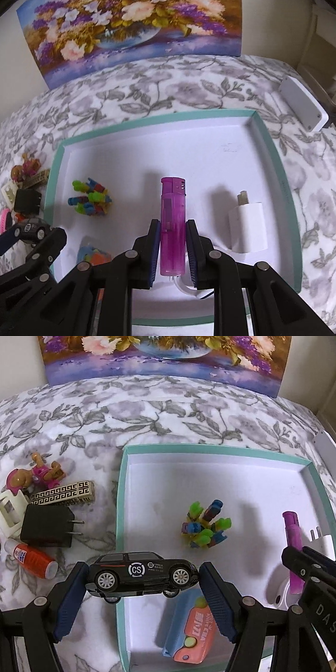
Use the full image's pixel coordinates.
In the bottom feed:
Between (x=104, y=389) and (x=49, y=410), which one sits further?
(x=104, y=389)

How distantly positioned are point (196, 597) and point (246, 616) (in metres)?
0.080

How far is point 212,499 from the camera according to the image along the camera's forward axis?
20.6cm

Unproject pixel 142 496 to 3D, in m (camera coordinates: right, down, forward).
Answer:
(-0.027, -0.008, 0.199)

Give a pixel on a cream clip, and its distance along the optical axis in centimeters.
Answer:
[8, 512], 15.0 centimeters

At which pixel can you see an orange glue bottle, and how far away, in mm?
[35,558], 139 mm

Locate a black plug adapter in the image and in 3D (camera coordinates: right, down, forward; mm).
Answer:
[48,525], at (-115, 20, 150)

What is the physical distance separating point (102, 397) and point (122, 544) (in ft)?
0.942

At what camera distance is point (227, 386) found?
0.353 m

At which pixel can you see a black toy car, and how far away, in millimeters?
(142, 575), 100 millimeters

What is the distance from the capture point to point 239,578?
0.551 ft

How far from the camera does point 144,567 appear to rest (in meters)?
0.103

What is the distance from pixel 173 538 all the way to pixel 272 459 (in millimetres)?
182

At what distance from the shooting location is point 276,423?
0.295 meters

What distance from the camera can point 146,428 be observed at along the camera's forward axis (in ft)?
0.830

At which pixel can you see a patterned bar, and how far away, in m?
(63, 492), 0.180 m

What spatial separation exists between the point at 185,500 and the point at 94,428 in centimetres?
17.9

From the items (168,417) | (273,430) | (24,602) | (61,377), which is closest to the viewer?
(24,602)

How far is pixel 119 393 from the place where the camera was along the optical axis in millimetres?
298

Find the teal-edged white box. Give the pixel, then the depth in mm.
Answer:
(120, 503), 166 mm

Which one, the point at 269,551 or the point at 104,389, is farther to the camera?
the point at 104,389

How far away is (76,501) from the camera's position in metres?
0.185

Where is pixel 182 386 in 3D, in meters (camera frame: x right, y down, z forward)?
(0.038, -0.246, 0.327)
